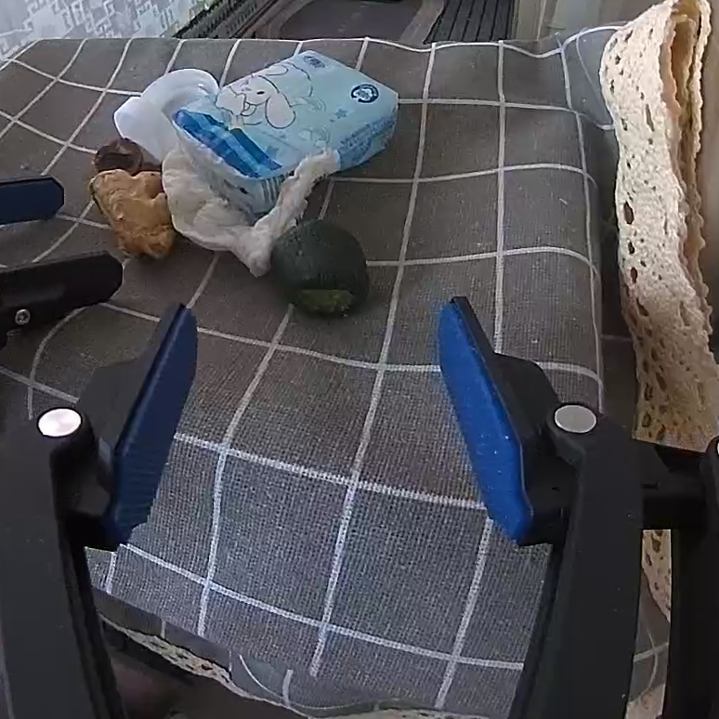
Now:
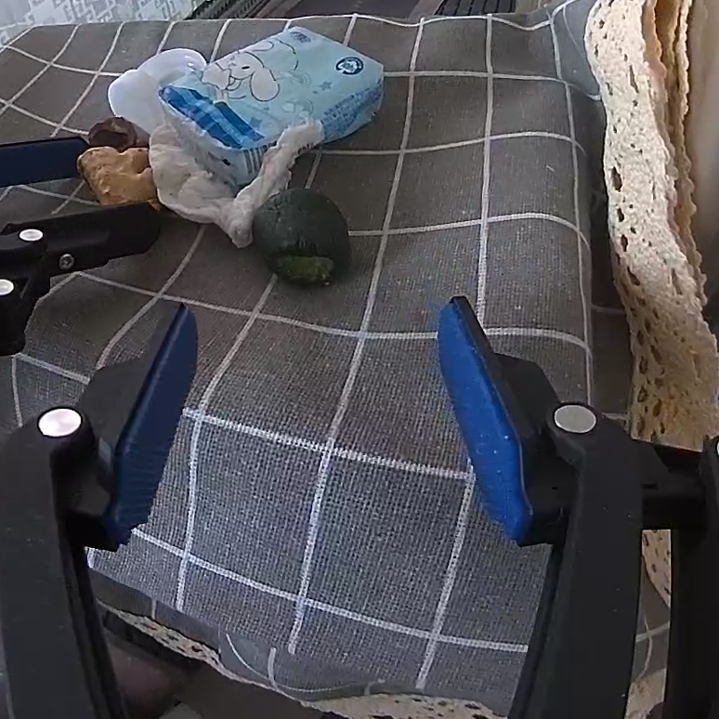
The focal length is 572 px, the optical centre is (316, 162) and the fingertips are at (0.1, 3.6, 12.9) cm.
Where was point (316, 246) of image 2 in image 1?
[336, 279]
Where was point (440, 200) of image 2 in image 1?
[455, 231]
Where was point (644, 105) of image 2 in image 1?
[659, 144]
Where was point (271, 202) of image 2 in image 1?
[291, 235]
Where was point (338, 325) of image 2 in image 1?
[357, 357]
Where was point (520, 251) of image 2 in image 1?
[536, 284]
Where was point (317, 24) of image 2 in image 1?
[329, 48]
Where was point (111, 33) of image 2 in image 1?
[118, 50]
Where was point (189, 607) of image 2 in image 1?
[209, 632]
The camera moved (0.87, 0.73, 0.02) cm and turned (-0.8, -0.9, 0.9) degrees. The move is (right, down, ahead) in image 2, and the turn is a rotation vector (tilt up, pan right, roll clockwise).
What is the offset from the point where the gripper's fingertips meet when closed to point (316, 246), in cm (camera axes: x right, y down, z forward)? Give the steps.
In image 1: (336, 279)
Lens distortion: small
Without the rotation = (336, 279) rotated by (0.8, 0.9, -0.9) degrees = (347, 270)
Parallax in x = 347 − 316 = 31 px
Pixels from centre = 347 − 316 = 31 px
Depth = (focal length × move right − pixels from centre × move ahead) / parallax = (572 × 0.87 − 31 × 0.02) / 31 = (497.64 − 0.62) / 31 = 497.02 / 31 = 16.0 cm
Right of the camera = (x − centre x) × depth / focal length = (316 − 316) × 16.0 / 572 = 0.0 cm
Down from the camera = (y − centre y) × depth / focal length = (246 − 162) × 16.0 / 572 = 2.3 cm
Offset = (right, down, depth) − fingertips = (0.0, 2.3, 16.0) − (0.1, 3.6, 12.9) = (-0.1, -1.3, 3.1) cm
Between the fingers? no
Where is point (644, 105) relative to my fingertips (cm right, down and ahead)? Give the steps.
In image 1: (659, 144)
Lens distortion: too large to triangulate
Depth by eye ≈ 14.3 cm
Right of the camera ≈ 9.3 cm
Down from the camera ≈ -1.6 cm
Offset = (right, down, depth) − fingertips = (9.3, -1.6, 14.3) − (0.1, 3.6, 12.9) = (9.2, -5.2, 1.4) cm
Between the fingers? no
